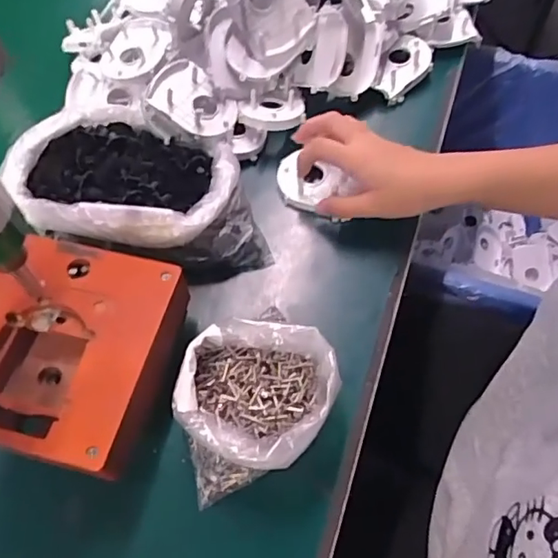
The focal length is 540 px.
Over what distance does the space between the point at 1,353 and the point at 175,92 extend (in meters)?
0.275

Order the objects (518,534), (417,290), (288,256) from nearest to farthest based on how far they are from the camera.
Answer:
(518,534)
(288,256)
(417,290)

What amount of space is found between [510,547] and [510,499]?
1.34 inches

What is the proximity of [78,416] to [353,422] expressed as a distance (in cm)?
19.9

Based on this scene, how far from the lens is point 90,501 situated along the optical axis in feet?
1.286

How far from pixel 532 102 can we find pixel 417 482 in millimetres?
552

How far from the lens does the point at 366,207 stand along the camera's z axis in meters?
0.450

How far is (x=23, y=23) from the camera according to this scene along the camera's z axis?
3.074 ft

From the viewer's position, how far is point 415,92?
0.546 meters

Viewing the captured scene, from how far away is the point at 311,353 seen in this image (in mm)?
393

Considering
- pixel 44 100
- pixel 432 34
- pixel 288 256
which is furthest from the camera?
pixel 44 100

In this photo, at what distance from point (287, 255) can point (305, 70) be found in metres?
0.183

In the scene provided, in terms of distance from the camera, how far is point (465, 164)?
0.438m

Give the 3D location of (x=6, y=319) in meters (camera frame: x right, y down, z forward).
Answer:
(-0.195, 0.029, 0.387)

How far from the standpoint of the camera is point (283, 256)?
1.575ft

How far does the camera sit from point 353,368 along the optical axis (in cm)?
43.3

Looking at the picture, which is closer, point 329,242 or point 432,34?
point 329,242

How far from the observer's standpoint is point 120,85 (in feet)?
1.743

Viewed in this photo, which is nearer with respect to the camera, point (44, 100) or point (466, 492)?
point (466, 492)

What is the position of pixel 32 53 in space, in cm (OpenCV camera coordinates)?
(-45.6, -41.8, 99.9)

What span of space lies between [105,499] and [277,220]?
0.272 meters

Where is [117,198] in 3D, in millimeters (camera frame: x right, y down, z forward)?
(-145, -72, 483)
